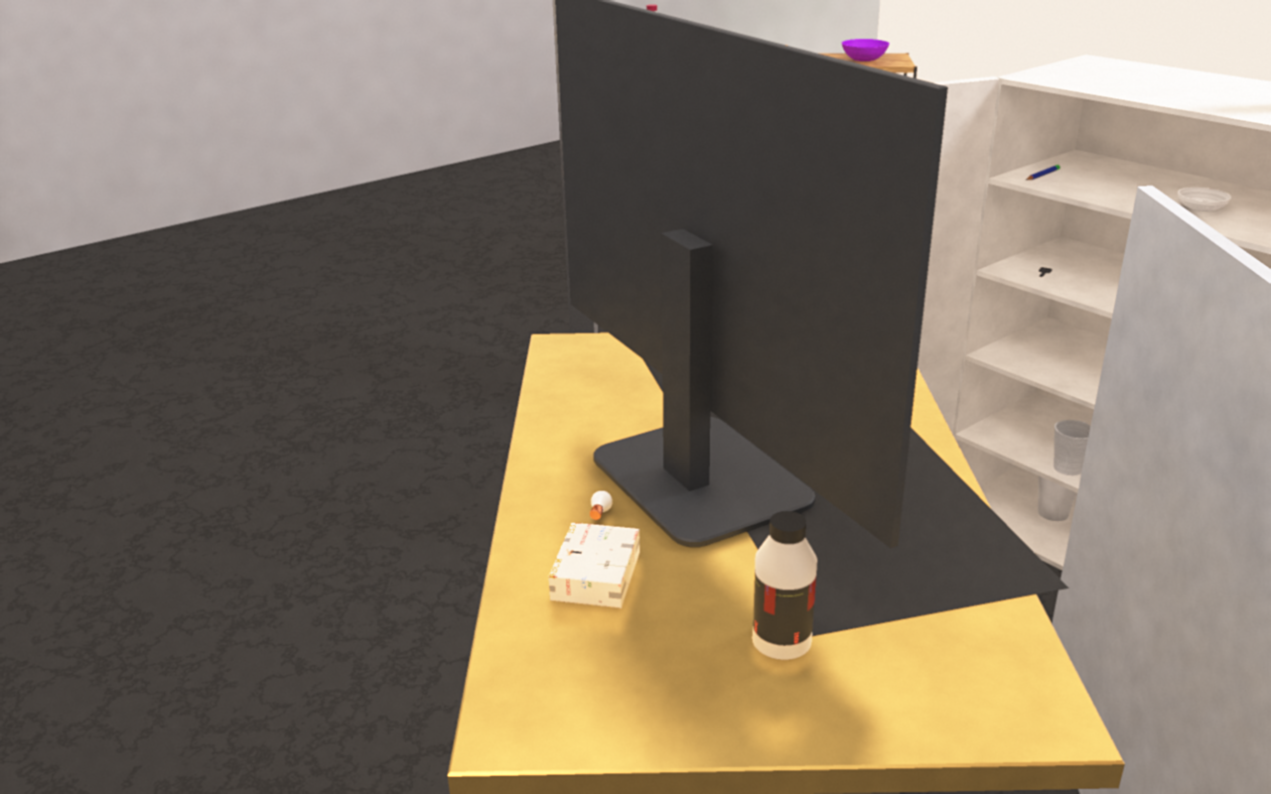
[request] What is the distance between the bottle located at (784,589) and the box located at (595,565), measured point to point? No need to be exact.
[reply] ~20 cm.
[request] From the camera, how far is the box located at (595,565)? No need to be exact.
[reply] ~103 cm.
[request] Distance of point (1212,345) from the lens? No need to be exact.
[reply] ~129 cm.
[request] Is the monitor located at (750,262) less than 63 cm away from where the picture was taken?
[reply] No.
[request] Give the depth of point (714,256) relative to the camera. No need to be exact.
[reply] ~106 cm.
[request] How long would a straight line from point (614,562) to the monitor located at (750,262) be? No need to be exact.
[reply] ~30 cm.
[request] Does the gap between the lens and the bottle located at (784,589) exceed 50 cm?
[reply] Yes.
[request] Could you estimate how far the bulb located at (600,504) is from the camera? No need to be exact.
[reply] ~114 cm.
